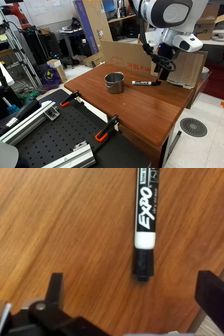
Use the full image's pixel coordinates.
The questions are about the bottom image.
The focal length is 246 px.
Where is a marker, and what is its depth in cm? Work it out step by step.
Location: (147, 198)
Endpoints: (136, 206), (157, 207)
Span in pixels = √((157 − 136)² + (207 − 206)²) = 21 px
Real span ≈ 1.7 cm
Distance = focal length × real span ÷ span in pixels = 246 × 1.7 ÷ 21 = 19.9 cm
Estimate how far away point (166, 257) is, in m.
0.217
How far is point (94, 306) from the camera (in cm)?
21.4
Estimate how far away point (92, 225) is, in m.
0.208
